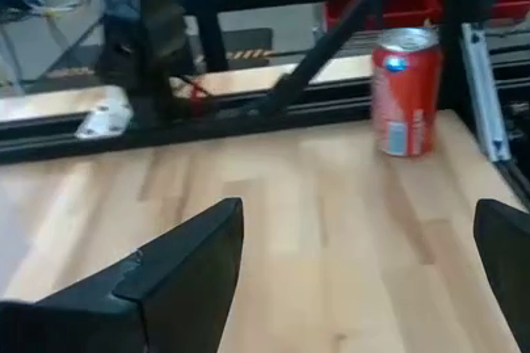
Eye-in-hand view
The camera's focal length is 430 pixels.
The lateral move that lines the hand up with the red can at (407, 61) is 65 millimeters right.
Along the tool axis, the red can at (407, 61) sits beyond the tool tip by 287 millimeters.
